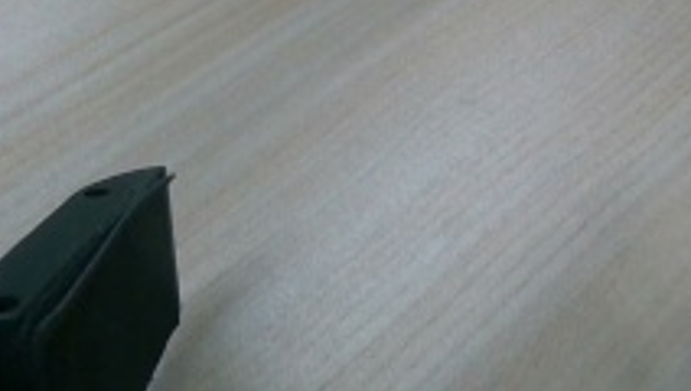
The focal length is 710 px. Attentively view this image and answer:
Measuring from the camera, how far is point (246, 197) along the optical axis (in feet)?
0.407

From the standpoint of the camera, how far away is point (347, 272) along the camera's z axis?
0.118 m

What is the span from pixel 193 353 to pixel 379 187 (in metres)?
0.041

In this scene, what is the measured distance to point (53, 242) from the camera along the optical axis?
0.076 meters

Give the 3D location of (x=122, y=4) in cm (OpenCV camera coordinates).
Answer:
(-4.5, -3.9, 14.4)

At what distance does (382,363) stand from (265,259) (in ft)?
0.085

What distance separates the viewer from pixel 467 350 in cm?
11.1

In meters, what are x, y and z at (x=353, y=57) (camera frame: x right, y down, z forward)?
(0.002, -0.027, 0.138)

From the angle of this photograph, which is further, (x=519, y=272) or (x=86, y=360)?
(x=519, y=272)

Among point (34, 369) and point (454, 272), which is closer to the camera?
point (34, 369)

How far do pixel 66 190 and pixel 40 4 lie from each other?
0.044 m

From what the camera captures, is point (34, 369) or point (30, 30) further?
point (30, 30)

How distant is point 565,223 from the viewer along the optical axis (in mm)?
121

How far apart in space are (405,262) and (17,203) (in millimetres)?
67

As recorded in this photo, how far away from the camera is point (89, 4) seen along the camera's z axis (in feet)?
0.473

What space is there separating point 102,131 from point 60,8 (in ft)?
0.106

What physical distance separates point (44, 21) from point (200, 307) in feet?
0.229

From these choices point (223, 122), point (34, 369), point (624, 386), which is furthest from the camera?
point (223, 122)

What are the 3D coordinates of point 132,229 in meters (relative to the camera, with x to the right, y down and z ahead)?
(-0.024, 0.004, 0.083)

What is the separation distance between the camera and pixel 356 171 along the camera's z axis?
0.126 meters

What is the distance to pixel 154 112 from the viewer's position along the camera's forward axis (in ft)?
0.434

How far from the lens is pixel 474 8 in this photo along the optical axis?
0.471 ft

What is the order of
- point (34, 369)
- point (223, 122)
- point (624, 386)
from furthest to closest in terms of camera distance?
1. point (223, 122)
2. point (624, 386)
3. point (34, 369)
